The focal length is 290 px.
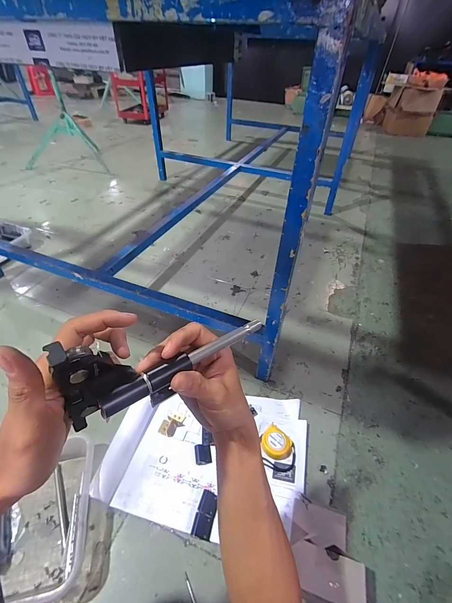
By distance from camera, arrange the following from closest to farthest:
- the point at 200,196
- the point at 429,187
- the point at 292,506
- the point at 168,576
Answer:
the point at 168,576, the point at 292,506, the point at 200,196, the point at 429,187

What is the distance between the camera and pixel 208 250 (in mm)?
1319

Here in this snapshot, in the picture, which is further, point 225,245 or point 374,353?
point 225,245

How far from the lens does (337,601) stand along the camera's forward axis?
17.45 inches

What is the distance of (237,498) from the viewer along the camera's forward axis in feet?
1.034

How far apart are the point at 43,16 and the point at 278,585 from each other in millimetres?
840

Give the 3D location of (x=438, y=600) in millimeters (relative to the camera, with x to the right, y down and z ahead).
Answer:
(373, 526, 502)

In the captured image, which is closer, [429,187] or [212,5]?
[212,5]

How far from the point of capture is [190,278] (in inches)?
46.56

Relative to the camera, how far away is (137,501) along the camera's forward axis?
0.610 m

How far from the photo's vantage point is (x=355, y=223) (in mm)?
1509

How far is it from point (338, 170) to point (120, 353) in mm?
1512

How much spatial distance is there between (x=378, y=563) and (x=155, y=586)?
419 mm

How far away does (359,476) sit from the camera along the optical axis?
2.155 feet

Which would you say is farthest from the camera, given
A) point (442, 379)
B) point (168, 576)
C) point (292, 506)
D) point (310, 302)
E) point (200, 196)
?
point (200, 196)

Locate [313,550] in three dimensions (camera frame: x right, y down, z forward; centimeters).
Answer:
(15.0, 42.5, 48.7)

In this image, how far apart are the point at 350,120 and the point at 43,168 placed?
6.039 ft

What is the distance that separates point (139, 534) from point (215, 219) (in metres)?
1.312

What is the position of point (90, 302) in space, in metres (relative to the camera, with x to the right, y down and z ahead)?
(-0.503, 0.003, 1.059)

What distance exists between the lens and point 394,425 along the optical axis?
0.755 m

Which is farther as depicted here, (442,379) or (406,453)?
(442,379)

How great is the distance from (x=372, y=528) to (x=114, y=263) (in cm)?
95.6

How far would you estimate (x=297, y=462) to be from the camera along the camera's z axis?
0.666m
